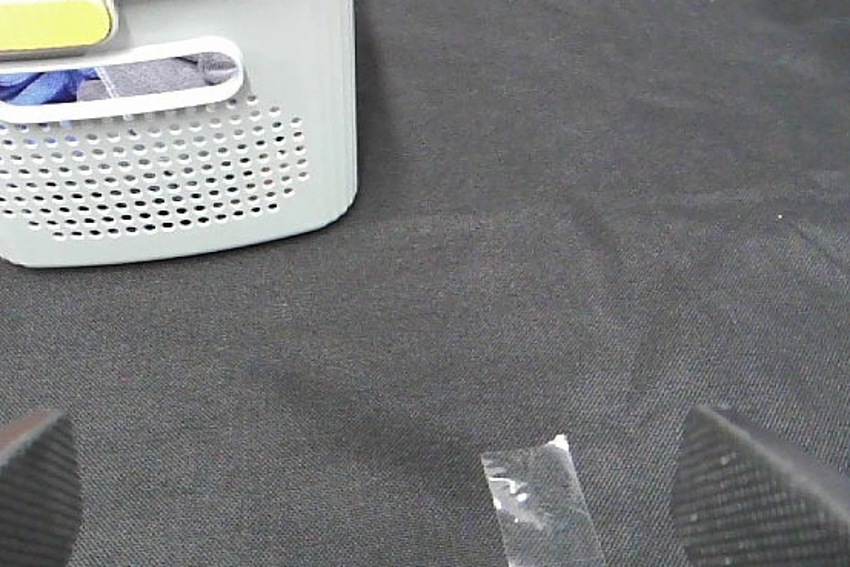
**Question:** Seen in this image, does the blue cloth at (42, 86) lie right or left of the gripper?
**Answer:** left

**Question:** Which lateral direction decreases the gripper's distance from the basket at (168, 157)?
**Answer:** left

